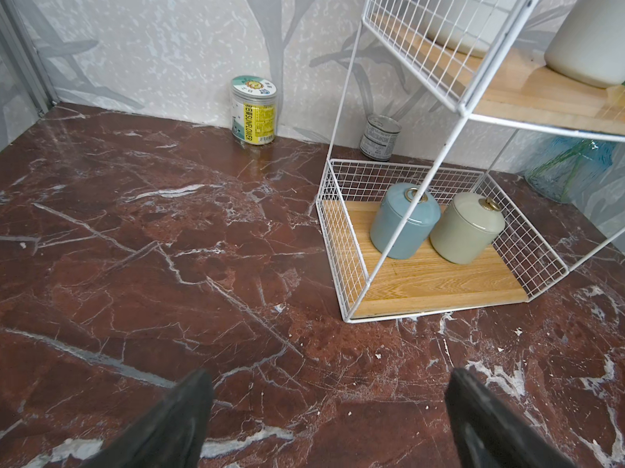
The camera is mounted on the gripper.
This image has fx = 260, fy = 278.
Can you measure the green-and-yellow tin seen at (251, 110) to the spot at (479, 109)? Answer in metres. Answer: 0.398 m
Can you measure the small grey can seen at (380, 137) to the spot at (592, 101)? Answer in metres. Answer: 0.359 m
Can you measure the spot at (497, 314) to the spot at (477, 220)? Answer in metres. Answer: 0.136 m
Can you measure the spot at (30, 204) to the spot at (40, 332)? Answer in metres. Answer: 0.169 m
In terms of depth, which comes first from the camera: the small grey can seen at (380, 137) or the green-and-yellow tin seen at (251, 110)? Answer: the green-and-yellow tin
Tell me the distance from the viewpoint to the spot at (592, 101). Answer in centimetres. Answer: 19.1 cm
